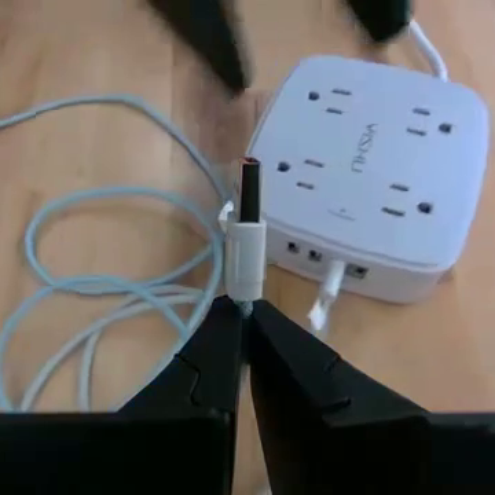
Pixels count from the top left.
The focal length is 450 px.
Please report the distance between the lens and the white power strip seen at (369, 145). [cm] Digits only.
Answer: 20.3
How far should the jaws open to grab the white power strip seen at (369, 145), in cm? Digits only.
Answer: 9.9
